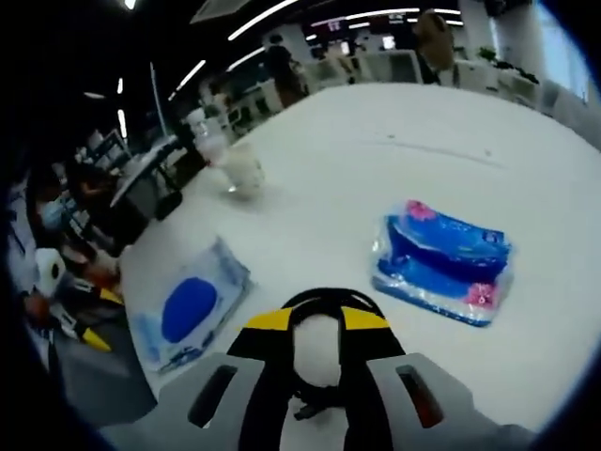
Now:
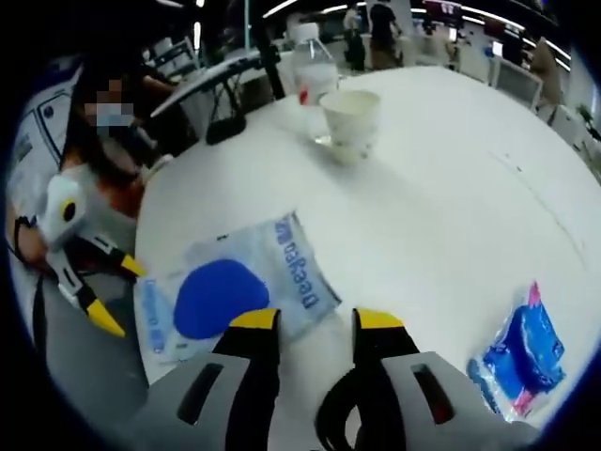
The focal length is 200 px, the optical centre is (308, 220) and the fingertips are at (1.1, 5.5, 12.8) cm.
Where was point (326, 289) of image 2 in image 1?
[241, 267]
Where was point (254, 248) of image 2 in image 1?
[203, 265]
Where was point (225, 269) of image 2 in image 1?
[189, 284]
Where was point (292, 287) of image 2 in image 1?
[227, 278]
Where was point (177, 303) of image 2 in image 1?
[163, 321]
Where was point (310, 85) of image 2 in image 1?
[210, 154]
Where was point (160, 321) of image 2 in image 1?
[153, 339]
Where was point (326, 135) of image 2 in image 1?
[231, 184]
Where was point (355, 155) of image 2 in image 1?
[251, 188]
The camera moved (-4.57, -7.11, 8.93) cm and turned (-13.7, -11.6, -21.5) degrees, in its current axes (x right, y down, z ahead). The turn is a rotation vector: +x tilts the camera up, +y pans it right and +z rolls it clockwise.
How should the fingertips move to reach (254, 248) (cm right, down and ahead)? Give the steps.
In image 1: (203, 265)
Lens distortion: noticeable, but triangulation still works here
Corrected for the turn = (203, 265) rotated by (13.7, 11.6, 21.5) degrees = (250, 185)
Shift in y = 185 − 248 = -63 px
Pixels from centre = 185 − 220 = -35 px
Depth = (focal length × move down − pixels from centre × move ahead) ÷ shift = (200 × (-7.11) − (-35) × 8.93) ÷ (-63) = (-1422 − (-312.55)) ÷ (-63) = -1109.45 ÷ (-63) = 17.6 cm
Right of the camera ≈ -5.0 cm
Down from the camera ≈ 2.5 cm
Offset = (right, down, depth) − fingertips = (-5.0, 2.5, 17.6) − (1.1, 5.5, 12.8) = (-6.1, -3.0, 4.8) cm
Between the fingers? no
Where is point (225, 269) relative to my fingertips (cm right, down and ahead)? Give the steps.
In image 1: (189, 284)
Lens distortion: noticeable, but triangulation still works here
Corrected for the turn = (189, 284) rotated by (13.7, 11.6, 21.5) degrees = (235, 197)
Shift in y = 197 − 269 = -72 px
Pixels from centre = 197 − 220 = -23 px
Depth = (focal length × move down − pixels from centre × move ahead) ÷ shift = (200 × (-7.11) − (-23) × 8.93) ÷ (-72) = (-1422 − (-205.39)) ÷ (-72) = -1216.61 ÷ (-72) = 16.9 cm
Right of the camera ≈ -7.6 cm
Down from the camera ≈ 4.4 cm
Offset = (right, down, depth) − fingertips = (-7.6, 4.4, 16.9) − (1.1, 5.5, 12.8) = (-8.7, -1.1, 4.1) cm
Between the fingers? no
